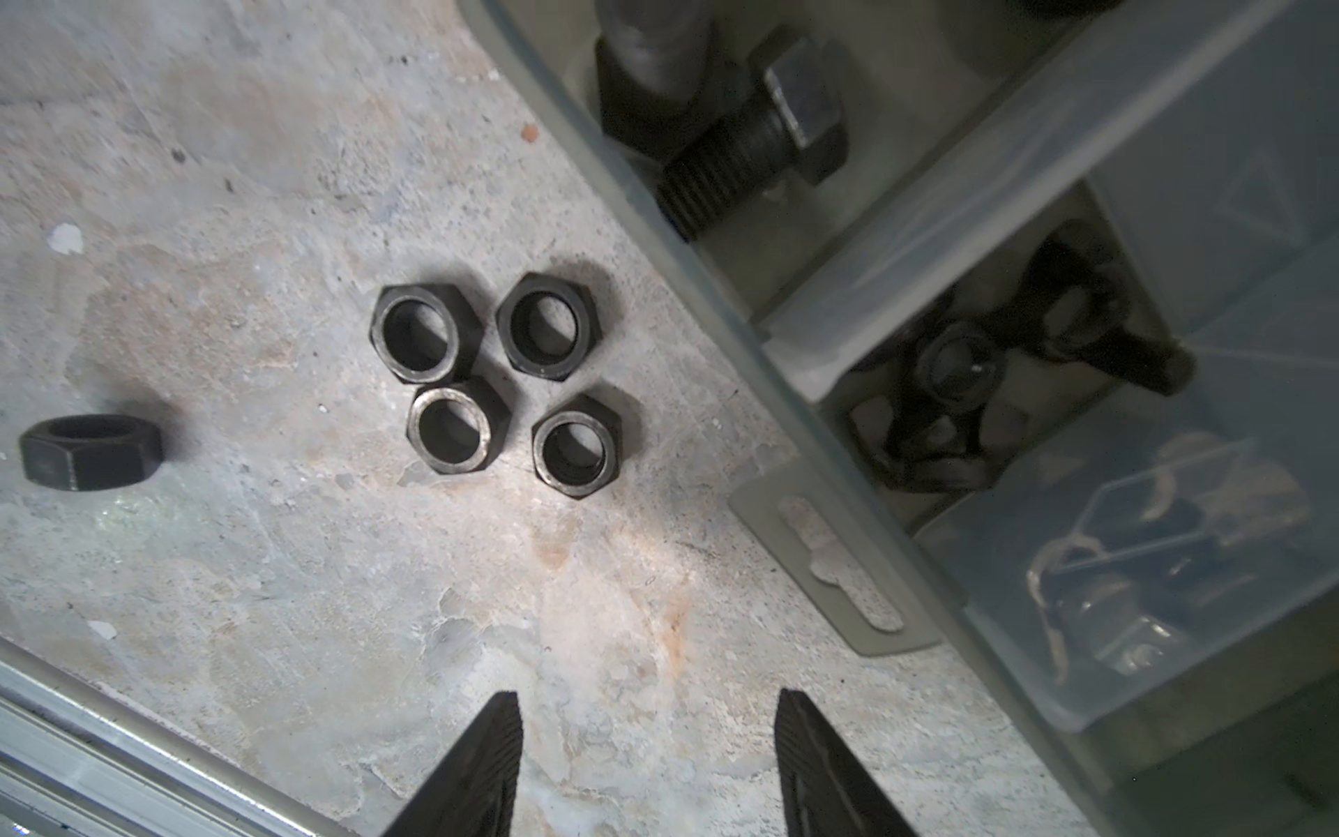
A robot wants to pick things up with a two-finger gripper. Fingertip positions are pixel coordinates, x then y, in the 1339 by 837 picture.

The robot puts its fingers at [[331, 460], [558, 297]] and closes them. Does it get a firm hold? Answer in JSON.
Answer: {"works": false, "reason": "blocked"}

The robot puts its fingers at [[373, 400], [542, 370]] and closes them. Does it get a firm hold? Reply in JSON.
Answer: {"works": false, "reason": "blocked"}

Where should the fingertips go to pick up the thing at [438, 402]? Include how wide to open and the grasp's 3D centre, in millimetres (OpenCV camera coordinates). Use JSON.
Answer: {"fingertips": [[421, 242], [481, 495]], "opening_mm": 60, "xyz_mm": [-48, -16, 117]}

